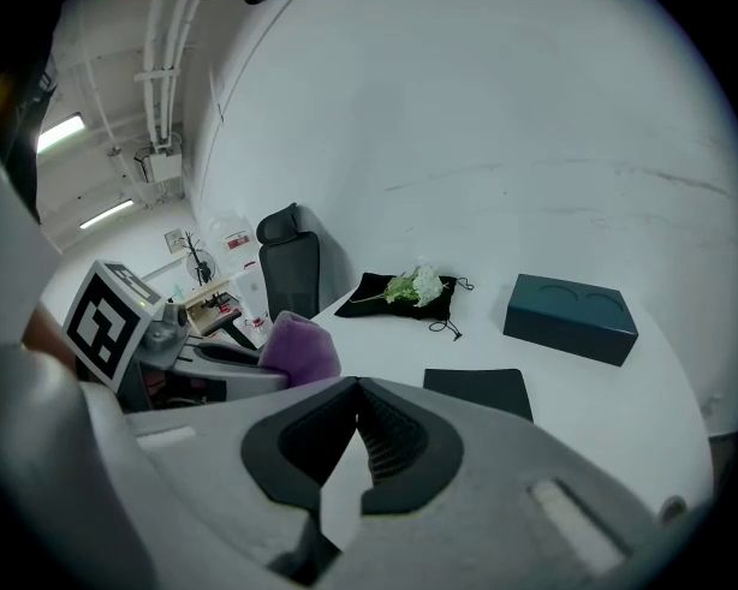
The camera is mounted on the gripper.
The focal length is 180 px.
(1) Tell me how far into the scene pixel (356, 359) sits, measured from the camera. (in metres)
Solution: 0.365 m.
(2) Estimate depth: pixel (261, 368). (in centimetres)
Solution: 14.8 cm.
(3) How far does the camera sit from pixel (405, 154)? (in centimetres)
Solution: 42.9 cm.
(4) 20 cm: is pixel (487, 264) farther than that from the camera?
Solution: Yes.
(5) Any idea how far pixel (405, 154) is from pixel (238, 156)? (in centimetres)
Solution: 127.6 cm.
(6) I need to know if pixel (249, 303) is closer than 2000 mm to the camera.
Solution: Yes.
